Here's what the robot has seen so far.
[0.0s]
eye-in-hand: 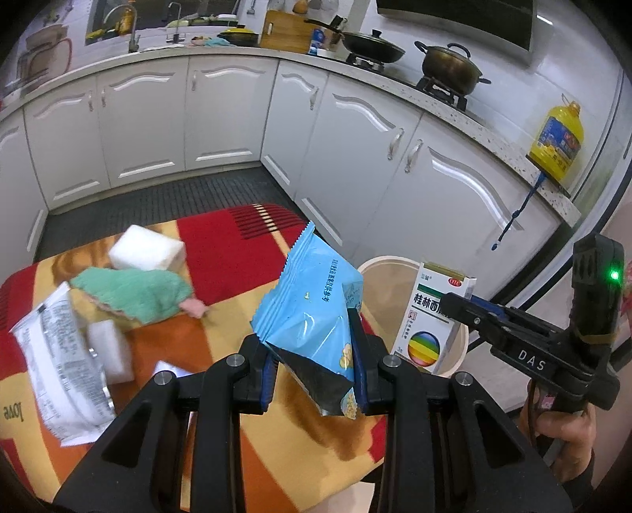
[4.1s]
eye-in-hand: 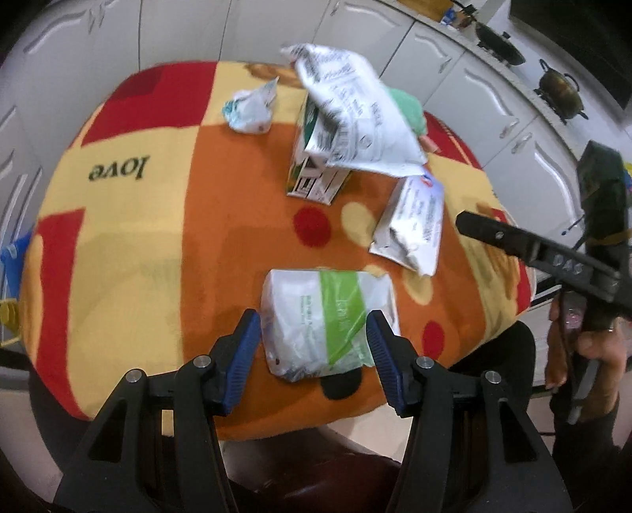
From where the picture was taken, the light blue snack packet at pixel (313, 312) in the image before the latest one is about 10 cm away.
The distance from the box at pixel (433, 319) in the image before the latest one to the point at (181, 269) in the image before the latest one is 28 cm.
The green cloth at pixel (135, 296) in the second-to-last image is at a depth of 18 cm.
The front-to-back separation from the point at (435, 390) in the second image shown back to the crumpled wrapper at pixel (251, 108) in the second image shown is 11 cm.
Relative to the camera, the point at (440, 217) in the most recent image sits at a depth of 19 cm.
